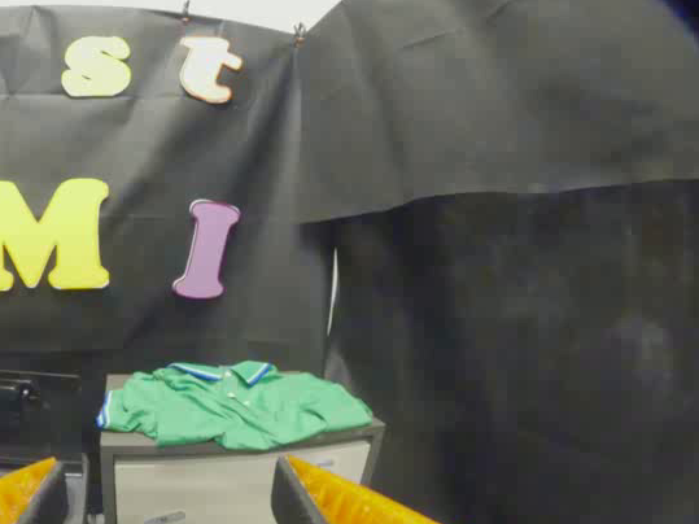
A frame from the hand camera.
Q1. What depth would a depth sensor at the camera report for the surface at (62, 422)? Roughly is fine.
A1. Approx. 56 centimeters

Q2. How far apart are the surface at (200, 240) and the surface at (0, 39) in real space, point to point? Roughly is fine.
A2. Approx. 90 centimeters

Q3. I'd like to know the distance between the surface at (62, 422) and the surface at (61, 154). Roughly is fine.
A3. Approx. 72 centimeters

